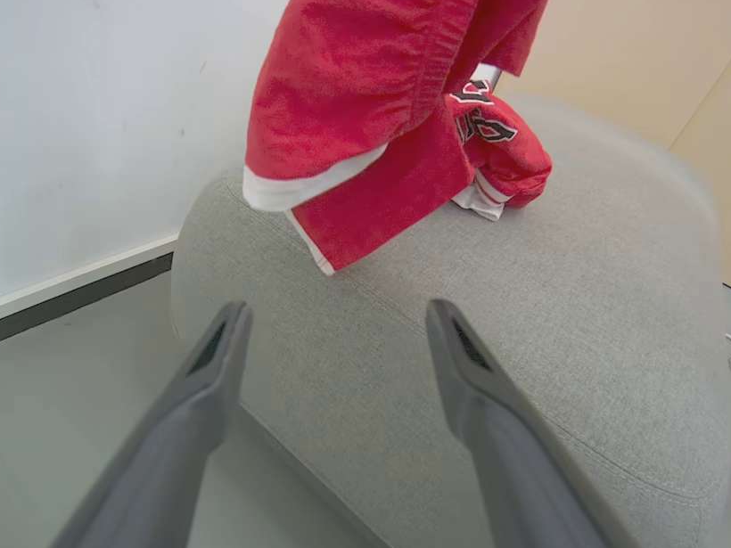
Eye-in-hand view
the lettered garment located at column 502, row 148 camera depth (centimetres): 41
depth of point column 623, row 500 (centimetres): 31
point column 622, row 32 range from camera (centimetres): 125
3D distance between point column 622, row 32 and the lettered garment located at column 502, row 148 (centimetres): 117
point column 252, row 277 camera distance (centimetres): 41
Euclidean distance point column 540, row 437 to point column 252, row 277 (centimetres): 36
lens-to-point column 31, row 370 distance (centimetres): 54
farther from lens, point column 540, row 437 or point column 336, row 167: point column 336, row 167
